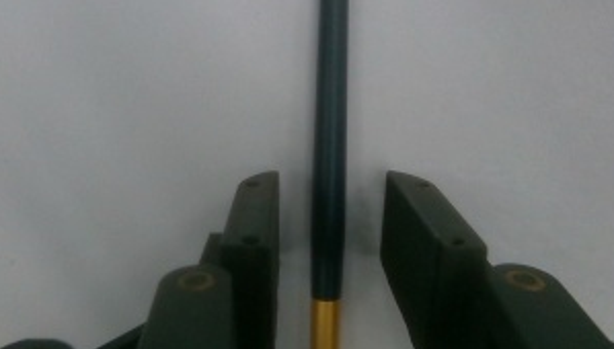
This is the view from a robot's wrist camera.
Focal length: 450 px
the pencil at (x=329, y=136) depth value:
106mm
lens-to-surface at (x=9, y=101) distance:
110mm
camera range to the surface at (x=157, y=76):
110mm
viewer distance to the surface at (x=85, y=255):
115mm
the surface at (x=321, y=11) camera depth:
104mm
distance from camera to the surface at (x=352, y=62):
109mm
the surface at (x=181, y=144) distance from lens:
112mm
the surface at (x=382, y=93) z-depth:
110mm
